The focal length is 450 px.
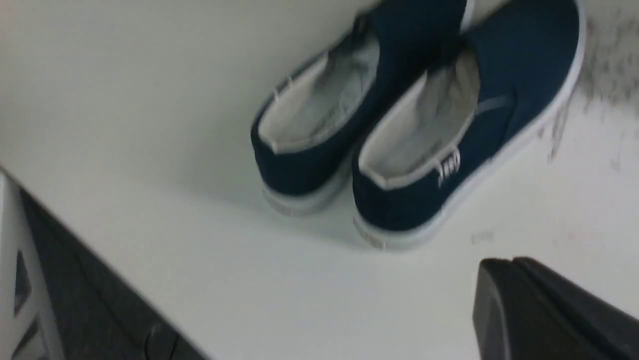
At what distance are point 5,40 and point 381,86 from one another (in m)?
0.52

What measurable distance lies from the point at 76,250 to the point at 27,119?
0.18 metres

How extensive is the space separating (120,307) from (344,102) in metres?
0.26

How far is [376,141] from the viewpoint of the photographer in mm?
320

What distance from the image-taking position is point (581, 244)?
33.5cm

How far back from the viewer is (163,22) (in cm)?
53.3

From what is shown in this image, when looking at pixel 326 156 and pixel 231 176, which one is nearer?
pixel 326 156

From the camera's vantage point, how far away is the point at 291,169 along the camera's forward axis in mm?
326

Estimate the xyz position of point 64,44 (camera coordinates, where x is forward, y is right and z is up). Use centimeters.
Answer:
(54.8, -31.9, 17.3)

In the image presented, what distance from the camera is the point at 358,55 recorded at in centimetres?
37.6

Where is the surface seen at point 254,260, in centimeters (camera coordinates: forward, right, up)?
(37.2, -6.1, -5.9)

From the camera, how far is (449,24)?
0.37m

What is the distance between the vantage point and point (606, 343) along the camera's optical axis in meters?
0.08

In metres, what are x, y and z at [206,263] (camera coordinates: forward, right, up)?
(0.377, -0.102, -0.063)

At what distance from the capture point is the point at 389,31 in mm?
359

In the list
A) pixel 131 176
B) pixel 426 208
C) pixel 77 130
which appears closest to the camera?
pixel 426 208

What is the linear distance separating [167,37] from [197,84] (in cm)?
8.9

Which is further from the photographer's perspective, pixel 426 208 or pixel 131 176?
pixel 131 176

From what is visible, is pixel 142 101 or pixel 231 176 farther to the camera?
pixel 142 101

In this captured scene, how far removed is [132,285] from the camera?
0.38m

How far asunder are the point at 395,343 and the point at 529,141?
0.20m

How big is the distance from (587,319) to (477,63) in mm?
269

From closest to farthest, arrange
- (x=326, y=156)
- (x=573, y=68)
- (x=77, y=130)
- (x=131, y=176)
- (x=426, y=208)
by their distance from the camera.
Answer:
(x=426, y=208)
(x=326, y=156)
(x=573, y=68)
(x=131, y=176)
(x=77, y=130)
